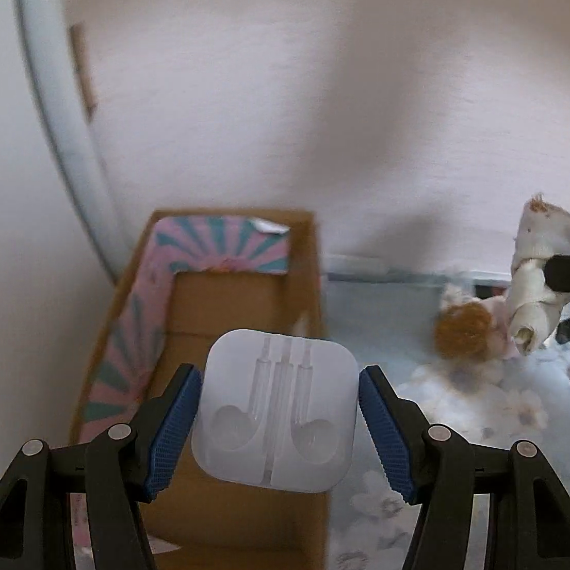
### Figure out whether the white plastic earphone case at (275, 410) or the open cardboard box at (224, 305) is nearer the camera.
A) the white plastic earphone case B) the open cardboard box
A) the white plastic earphone case

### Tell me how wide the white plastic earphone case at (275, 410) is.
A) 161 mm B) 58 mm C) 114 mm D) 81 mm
B) 58 mm

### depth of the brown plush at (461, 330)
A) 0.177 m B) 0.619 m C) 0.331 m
C) 0.331 m

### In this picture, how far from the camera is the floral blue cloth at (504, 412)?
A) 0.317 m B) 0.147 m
A) 0.317 m

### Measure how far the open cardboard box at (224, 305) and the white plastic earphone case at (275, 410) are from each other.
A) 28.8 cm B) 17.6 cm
A) 28.8 cm

